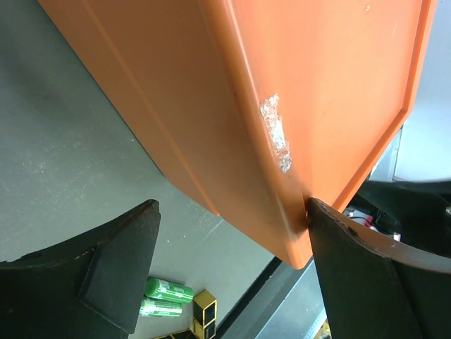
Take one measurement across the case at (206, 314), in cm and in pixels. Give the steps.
Real size: about 3.2 cm
Edge pixels: (192, 314), (216, 314)
Size in the image = 216 - 192 = 24 px
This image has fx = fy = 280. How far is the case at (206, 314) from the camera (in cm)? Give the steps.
Depth = focal length * real size / size in the image = 280 * 3.2 / 24 = 37.3 cm
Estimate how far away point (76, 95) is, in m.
0.18
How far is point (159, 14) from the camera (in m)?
0.08
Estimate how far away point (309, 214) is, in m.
0.14
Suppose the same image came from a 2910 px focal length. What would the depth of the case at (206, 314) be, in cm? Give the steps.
Depth = focal length * real size / size in the image = 2910 * 3.2 / 24 = 388.0 cm
